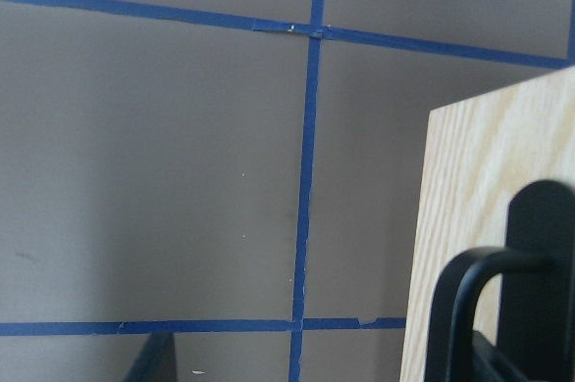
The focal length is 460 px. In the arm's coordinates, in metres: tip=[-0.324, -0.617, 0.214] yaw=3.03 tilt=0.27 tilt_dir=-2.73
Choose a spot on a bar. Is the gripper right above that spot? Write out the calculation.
Bar: at (444, 361)
Spot straight below the gripper: (238, 263)
Error right in the picture ≈ 0.030 m
Error up in the picture ≈ 0.003 m
Picture right, in the arm's axes = (cos(yaw), sin(yaw)) = (cos(3.03), sin(3.03)) = (-0.994, 0.111)
Picture up, in the arm's axes = (-sin(yaw), cos(yaw)) = (-0.111, -0.994)
Move = error right × picture right + error up × picture up = 0.030 × (-0.994, 0.111) + 0.003 × (-0.111, -0.994) = (-0.030, 0.000) m
Target = tip + move = (-0.324, -0.617) + (-0.030, 0.000) = (-0.354, -0.617) m
Distance to move = √((-0.030)² + 0.000²) = 0.030 m
Lined up (within 0.02 m)? 0.030 ≥ 0.02, so no
